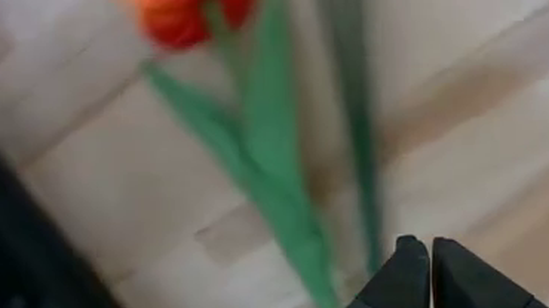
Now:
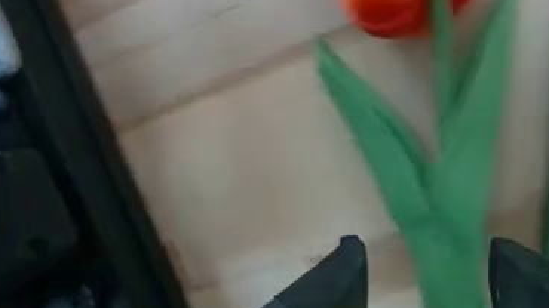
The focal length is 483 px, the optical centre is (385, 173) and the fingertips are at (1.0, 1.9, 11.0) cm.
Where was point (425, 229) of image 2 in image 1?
[265, 192]
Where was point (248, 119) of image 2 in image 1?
[114, 136]
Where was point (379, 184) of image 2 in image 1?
[225, 165]
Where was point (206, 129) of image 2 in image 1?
[86, 153]
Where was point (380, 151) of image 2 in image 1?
[217, 138]
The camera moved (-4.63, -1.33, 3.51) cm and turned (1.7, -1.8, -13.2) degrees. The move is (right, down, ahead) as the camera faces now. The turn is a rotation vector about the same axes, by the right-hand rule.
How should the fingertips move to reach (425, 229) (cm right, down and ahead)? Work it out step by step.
Same point in image 1: (265, 192)
Lens distortion: small
Without the rotation = (265, 192) rotated by (-1.7, 1.8, 13.2) degrees = (278, 180)
Disparity in x = 278 − 425 = -147 px
Pixels from centre = 278 − 385 = -107 px
Depth = (focal length × move right − pixels from centre × move ahead) / disparity = (483 × (-4.63) − (-107) × 3.51) / (-147) = (-2236.29 − (-375.57)) / (-147) = -1860.72 / (-147) = 12.7 cm
Right of the camera = (x − centre x) × depth / focal length = (425 − 385) × 12.7 / 483 = 1.1 cm
Down from the camera = (y − centre y) × depth / focal length = (229 − 173) × 12.7 / 483 = 1.5 cm
Offset = (right, down, depth) − fingertips = (1.1, 1.5, 12.7) − (1.0, 1.9, 11.0) = (0.1, -0.4, 1.7) cm
Is that point where the fingertips would close? no
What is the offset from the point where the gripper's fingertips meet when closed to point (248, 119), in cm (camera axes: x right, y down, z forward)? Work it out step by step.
Same point in image 1: (114, 136)
Lens distortion: small
Without the rotation = (114, 136) rotated by (-1.7, 1.8, 13.2) degrees = (148, 93)
Disparity in x = 148 − 248 = -100 px
Pixels from centre = 148 − 385 = -237 px
Depth = (focal length × move right − pixels from centre × move ahead) / disparity = (483 × (-4.63) − (-237) × 3.51) / (-100) = (-2236.29 − (-831.87)) / (-100) = -1404.42 / (-100) = 14.0 cm
Right of the camera = (x − centre x) × depth / focal length = (248 − 385) × 14.0 / 483 = -4.0 cm
Down from the camera = (y − centre y) × depth / focal length = (119 − 173) × 14.0 / 483 = -1.6 cm
Offset = (right, down, depth) − fingertips = (-4.0, -1.6, 14.0) − (1.0, 1.9, 11.0) = (-5.0, -3.5, 3.0) cm
Is that point where the fingertips would close? no
